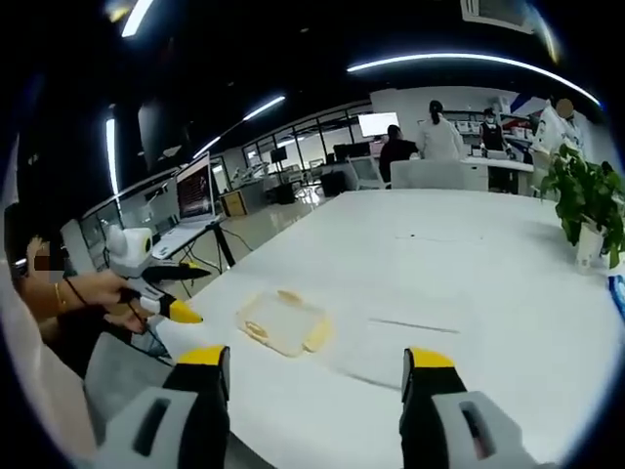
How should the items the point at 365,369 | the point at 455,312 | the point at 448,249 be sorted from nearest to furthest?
the point at 365,369 < the point at 455,312 < the point at 448,249

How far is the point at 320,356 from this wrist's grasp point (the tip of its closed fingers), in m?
0.182

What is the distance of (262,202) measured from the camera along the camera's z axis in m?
5.198

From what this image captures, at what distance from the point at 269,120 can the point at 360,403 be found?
6.062 m

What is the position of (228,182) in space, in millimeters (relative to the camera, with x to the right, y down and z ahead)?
(-2465, -1971, 5312)

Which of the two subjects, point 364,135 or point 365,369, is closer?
point 365,369

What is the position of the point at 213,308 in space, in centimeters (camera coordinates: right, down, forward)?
(-24.7, 14.1, 44.9)

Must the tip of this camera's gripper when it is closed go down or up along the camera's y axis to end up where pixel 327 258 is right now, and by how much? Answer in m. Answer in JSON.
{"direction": "up", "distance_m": 0.035}

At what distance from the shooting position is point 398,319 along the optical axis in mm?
301

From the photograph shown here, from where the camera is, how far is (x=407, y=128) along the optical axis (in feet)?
12.095

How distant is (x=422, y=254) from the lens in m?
0.446

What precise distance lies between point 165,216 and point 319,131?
4.763 meters

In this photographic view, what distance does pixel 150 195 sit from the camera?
13.895 feet

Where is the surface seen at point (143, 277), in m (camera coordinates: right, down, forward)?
(-0.270, 0.043, 0.240)

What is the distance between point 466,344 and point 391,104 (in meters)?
5.128

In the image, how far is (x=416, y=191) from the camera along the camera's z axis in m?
0.952

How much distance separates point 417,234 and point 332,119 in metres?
5.264

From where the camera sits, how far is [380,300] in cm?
35.5

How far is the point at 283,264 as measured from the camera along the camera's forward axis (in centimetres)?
57.0

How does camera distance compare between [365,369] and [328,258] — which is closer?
[365,369]

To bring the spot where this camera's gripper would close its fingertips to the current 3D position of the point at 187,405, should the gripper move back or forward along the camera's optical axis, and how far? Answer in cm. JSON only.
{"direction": "back", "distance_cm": 8.0}

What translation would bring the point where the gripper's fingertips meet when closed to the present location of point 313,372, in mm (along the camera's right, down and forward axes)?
(-11, 117, 127)

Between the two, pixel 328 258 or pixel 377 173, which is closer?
pixel 328 258

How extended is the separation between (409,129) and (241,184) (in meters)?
4.546

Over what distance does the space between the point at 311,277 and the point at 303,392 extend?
0.926 ft

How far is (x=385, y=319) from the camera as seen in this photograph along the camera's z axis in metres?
0.311

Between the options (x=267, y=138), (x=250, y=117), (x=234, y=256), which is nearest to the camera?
(x=234, y=256)
